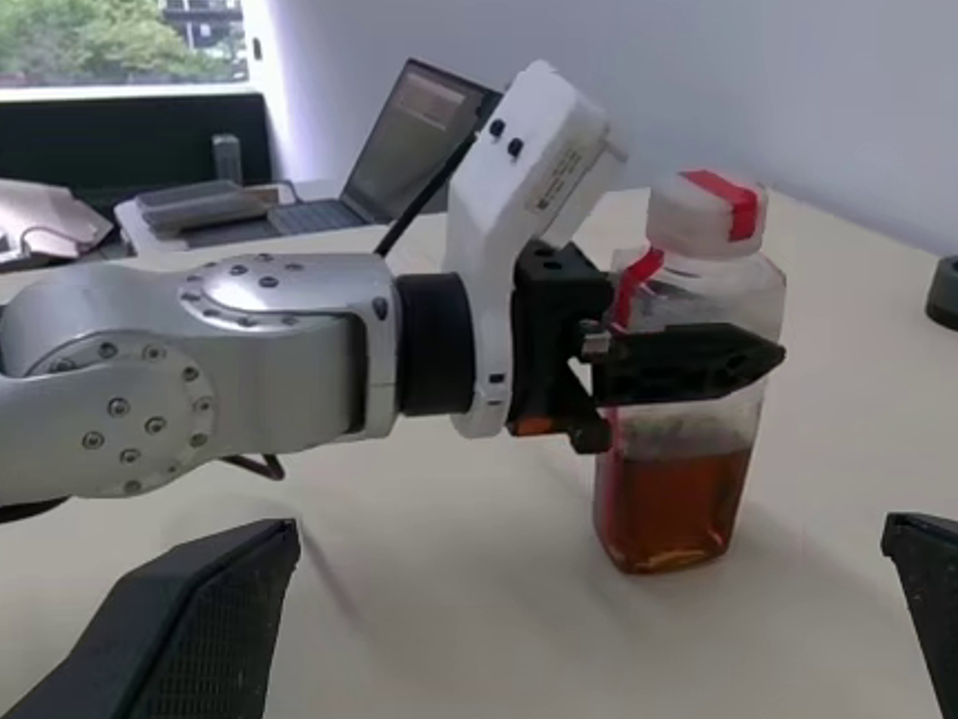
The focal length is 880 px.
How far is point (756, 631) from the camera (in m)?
0.344
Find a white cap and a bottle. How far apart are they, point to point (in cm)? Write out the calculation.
White cap: pixel (702, 217), depth ≈ 30.6 cm
Bottle: pixel (673, 473), depth ≈ 35.0 cm
Difference in the image plane ≈ 9.0 cm
Depth difference = 35.0 − 30.6 = 4.4 cm
Distance = √(difference in the image plane² + depth difference²) = √(9.0² + 4.4²) = 10.0 cm
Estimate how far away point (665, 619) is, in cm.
34.8
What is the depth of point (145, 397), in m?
0.248
